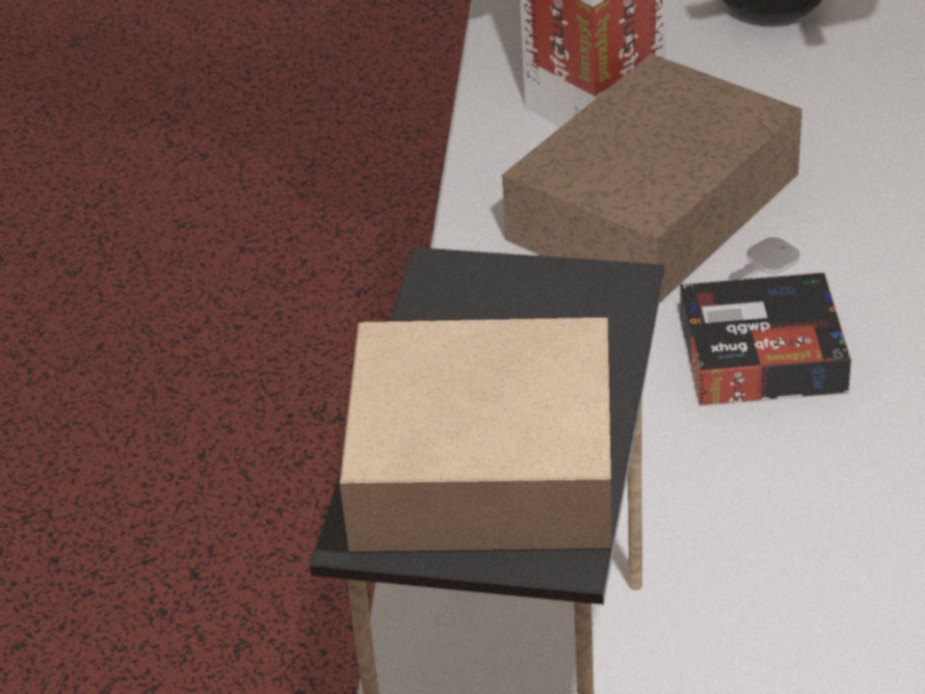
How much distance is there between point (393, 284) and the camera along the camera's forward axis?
2.241 meters

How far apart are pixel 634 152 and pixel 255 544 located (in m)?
0.811

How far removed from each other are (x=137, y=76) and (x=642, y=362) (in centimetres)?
176.0

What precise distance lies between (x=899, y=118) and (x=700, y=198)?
0.207m

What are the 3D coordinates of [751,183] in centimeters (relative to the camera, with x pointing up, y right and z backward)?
(9.8, 17.4, -127.7)

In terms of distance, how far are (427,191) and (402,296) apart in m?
1.417

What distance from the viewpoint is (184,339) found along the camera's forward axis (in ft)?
7.194

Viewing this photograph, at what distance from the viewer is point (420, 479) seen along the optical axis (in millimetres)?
809

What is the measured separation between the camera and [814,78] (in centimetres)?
140.8

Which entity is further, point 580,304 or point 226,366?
point 226,366

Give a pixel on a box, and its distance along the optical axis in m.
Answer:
[764,338], 1.173 m

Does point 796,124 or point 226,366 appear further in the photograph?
point 226,366

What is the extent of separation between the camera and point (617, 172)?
125.6 cm

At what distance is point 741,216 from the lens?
1.284 metres

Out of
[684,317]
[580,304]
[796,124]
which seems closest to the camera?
[580,304]

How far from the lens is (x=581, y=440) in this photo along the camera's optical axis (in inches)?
32.26

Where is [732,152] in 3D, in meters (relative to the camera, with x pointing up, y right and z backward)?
(0.115, 0.161, -1.264)

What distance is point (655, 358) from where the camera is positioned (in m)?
1.205
